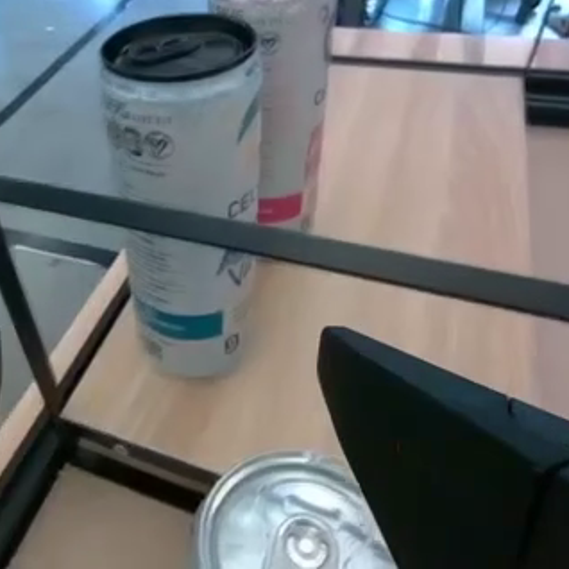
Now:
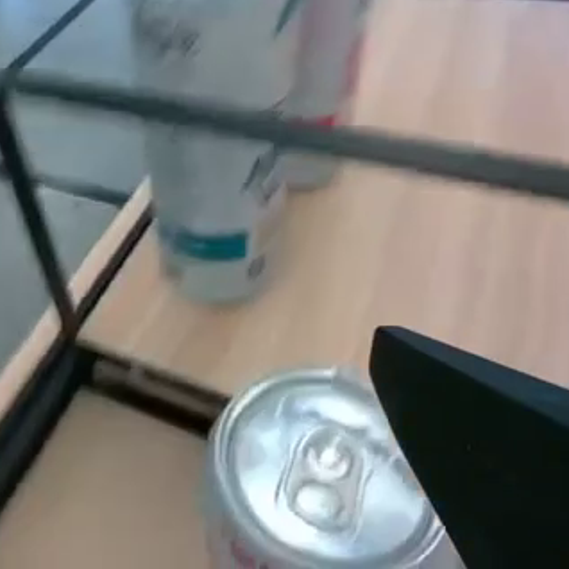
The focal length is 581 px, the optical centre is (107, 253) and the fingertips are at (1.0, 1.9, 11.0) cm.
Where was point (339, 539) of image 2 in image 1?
out of view
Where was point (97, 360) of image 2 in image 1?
[81, 438]
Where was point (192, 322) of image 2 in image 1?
[174, 396]
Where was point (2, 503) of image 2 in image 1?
out of view
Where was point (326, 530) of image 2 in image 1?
out of view
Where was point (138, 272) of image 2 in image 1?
[119, 347]
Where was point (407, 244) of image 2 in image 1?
[372, 317]
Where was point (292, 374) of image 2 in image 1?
[271, 461]
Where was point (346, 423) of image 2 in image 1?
[320, 506]
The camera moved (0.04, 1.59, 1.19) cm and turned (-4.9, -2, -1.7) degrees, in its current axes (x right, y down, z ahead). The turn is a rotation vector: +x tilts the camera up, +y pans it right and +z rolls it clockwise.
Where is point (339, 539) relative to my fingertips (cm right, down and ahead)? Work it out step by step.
Match in image 1: out of view, so can't triangulate
Estimated depth ≈ 14.5 cm
Right of the camera = (x − centre x) × depth ÷ focal length = (339 − 107) × 14.5 ÷ 581 = 5.8 cm
Down from the camera = (y − centre y) × depth ÷ focal length = (539 − 253) × 14.5 ÷ 581 = 7.1 cm
From the fingertips = (right, down, depth) − fingertips = (5.8, 7.1, 14.5) − (1.0, 1.9, 11.0) = (4.8, 5.2, 3.5) cm
Between the fingers? no
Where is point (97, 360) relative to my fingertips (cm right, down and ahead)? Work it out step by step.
Match in image 1: (81, 438)
Lens distortion: small
Without the rotation = (81, 438) rotated by (4.9, 2, 1.7) degrees = (97, 384)
Parallax in y = 384 − 360 = 24 px
Pixels from centre = 384 − 253 = 131 px
Depth = (focal length × move down − pixels from centre × move ahead) ÷ parallax = (581 × 1.59 − 131 × 1.19) ÷ 24 = (923.79 − 155.89) ÷ 24 = 767.9 ÷ 24 = 32.0 cm
Right of the camera = (x − centre x) × depth ÷ focal length = (97 − 107) × 32.0 ÷ 581 = -0.6 cm
Down from the camera = (y − centre y) × depth ÷ focal length = (360 − 253) × 32.0 ÷ 581 = 5.9 cm
From the fingertips = (right, down, depth) − fingertips = (-0.6, 5.9, 32.0) − (1.0, 1.9, 11.0) = (-1.6, 4.0, 21.0) cm
Between the fingers? no
